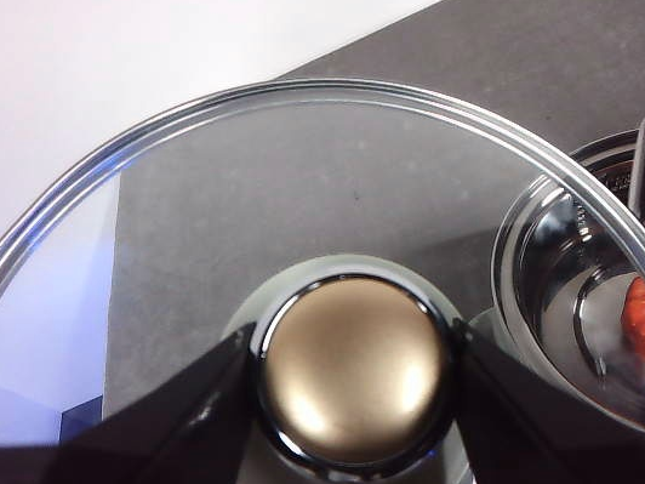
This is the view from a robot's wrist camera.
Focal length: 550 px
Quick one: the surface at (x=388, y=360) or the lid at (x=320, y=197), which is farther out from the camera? the lid at (x=320, y=197)
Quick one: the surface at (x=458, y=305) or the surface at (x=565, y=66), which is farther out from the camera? the surface at (x=565, y=66)
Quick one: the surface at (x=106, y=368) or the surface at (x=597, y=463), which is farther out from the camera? the surface at (x=106, y=368)
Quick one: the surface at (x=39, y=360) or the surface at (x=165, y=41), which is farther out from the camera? the surface at (x=39, y=360)
